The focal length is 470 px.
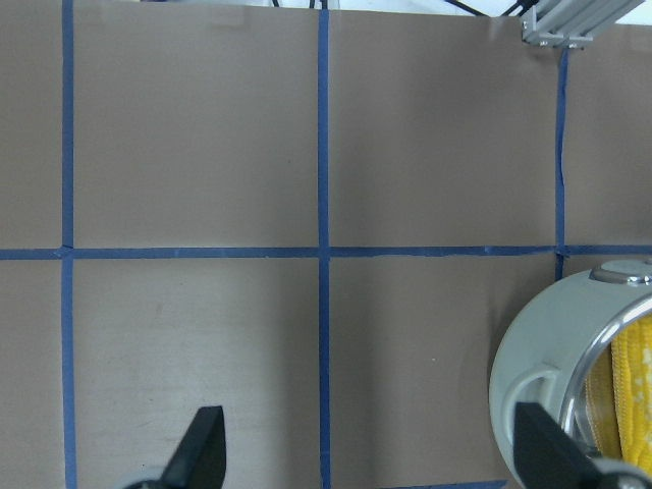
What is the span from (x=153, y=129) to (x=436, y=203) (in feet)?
0.927

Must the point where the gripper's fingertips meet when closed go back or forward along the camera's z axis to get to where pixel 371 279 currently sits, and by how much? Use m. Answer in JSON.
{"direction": "forward", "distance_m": 0.306}

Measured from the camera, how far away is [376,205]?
467mm

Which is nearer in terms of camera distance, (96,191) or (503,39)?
(96,191)

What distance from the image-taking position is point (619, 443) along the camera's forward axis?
441 millimetres

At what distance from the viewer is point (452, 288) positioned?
47.4 cm

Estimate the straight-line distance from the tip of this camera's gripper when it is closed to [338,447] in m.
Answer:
0.333

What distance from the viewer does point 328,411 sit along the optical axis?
0.462 meters

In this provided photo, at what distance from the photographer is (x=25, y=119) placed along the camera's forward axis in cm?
43.4

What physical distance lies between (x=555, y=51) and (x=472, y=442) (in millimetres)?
409

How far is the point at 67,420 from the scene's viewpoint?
0.437m

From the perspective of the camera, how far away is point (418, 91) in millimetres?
471

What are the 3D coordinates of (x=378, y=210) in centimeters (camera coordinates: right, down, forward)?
(4.9, -3.6, 46.7)

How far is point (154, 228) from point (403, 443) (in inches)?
12.63

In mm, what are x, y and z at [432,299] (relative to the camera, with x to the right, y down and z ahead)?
(104, 53, 472)

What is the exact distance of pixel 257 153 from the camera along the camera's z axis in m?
0.456

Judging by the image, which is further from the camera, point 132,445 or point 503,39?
point 503,39

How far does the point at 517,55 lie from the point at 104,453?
561 mm

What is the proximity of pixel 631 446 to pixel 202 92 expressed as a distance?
50.5 cm

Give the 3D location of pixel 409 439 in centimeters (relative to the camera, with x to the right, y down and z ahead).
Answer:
(8.0, 19.2, 46.9)

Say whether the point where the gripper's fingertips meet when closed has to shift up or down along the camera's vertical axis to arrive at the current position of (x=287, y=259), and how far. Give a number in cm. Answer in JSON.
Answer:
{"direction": "up", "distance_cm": 4.5}

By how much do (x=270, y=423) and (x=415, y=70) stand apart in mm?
374

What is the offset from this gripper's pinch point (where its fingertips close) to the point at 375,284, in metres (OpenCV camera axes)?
(0.034, -0.020, 0.306)

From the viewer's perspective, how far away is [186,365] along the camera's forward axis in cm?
44.8
